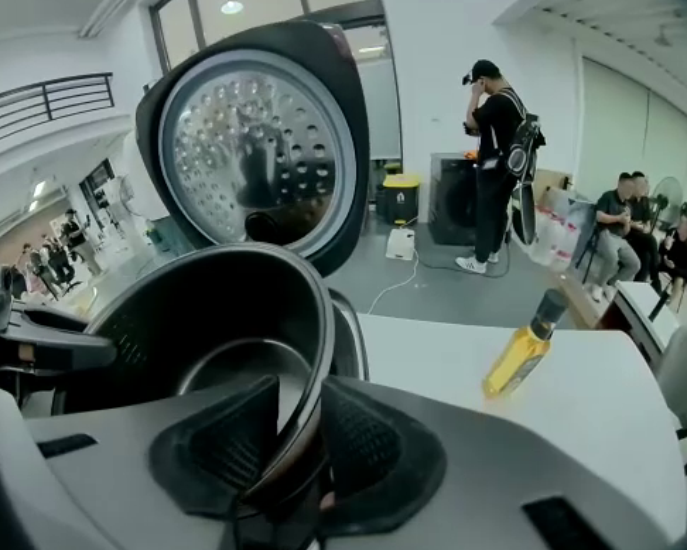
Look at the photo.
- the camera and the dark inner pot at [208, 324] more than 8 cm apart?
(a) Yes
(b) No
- (a) Yes
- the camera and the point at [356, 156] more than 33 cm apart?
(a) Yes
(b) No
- (b) No
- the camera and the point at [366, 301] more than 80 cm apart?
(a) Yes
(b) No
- (a) Yes
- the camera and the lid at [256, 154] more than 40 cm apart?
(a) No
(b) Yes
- (a) No
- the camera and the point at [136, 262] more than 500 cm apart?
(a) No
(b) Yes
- (a) No
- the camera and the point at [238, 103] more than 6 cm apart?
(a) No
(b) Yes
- (b) Yes
